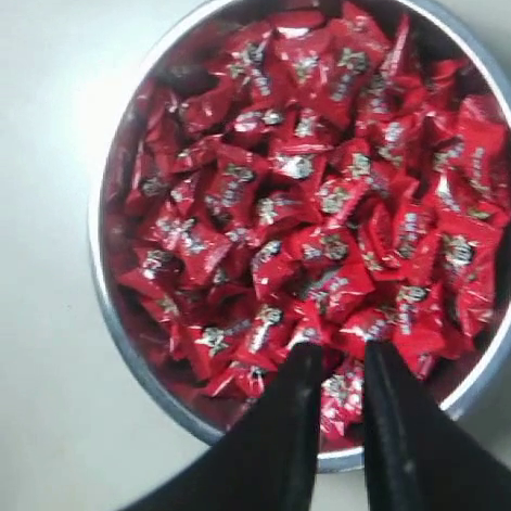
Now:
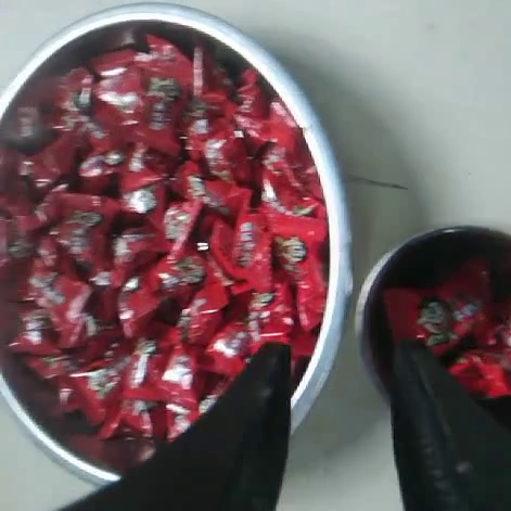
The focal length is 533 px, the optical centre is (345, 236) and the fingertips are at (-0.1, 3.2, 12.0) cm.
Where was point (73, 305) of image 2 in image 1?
[208, 256]
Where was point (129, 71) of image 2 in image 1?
[315, 34]
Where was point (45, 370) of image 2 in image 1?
[158, 313]
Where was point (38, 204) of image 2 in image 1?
[188, 148]
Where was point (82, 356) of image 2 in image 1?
[200, 309]
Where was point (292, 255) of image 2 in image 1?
[456, 256]
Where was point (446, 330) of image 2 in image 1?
out of view
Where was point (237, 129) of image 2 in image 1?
[422, 117]
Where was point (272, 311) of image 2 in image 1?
[423, 308]
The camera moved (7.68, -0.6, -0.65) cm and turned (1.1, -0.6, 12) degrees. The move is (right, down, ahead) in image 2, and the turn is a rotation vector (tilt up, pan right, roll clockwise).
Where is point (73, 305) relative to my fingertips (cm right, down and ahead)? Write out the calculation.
In image 1: (208, 256)
Lens distortion: small
Corrected for the turn = (208, 256) rotated by (-1.1, 0.6, -12) degrees = (222, 294)
Disparity in x = 222 - 73 = 149 px
Pixels from centre = 222 - 345 = -123 px
Depth = (focal length * move right - pixels from centre * move ahead) / disparity = (533 * 7.68 - (-123) * (-0.65)) / 149 = (4093.44 - 79.95) / 149 = 4013.49 / 149 = 26.9 cm
Right of the camera ≈ -13.6 cm
Down from the camera ≈ 3.4 cm
From the fingertips = (right, down, depth) - fingertips = (-13.6, 3.4, 26.9) - (-0.1, 3.2, 12.0) = (-13.5, 0.2, 14.9) cm
Would the fingertips close on that exact spot? no
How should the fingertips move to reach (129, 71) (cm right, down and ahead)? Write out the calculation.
In image 1: (315, 34)
Lens distortion: small
Corrected for the turn = (315, 34) rotated by (-1.1, 0.6, -12) degrees = (281, 56)
Disparity in x = 281 - 129 = 152 px
Pixels from centre = 281 - 345 = -64 px
Depth = (focal length * move right - pixels from centre * move ahead) / disparity = (533 * 7.68 - (-64) * (-0.65)) / 152 = (4093.44 - 41.6) / 152 = 4051.84 / 152 = 26.7 cm
Right of the camera ≈ -10.6 cm
Down from the camera ≈ -8.1 cm
From the fingertips = (right, down, depth) - fingertips = (-10.6, -8.1, 26.7) - (-0.1, 3.2, 12.0) = (-10.5, -11.3, 14.7) cm
Would the fingertips close on that exact spot? no
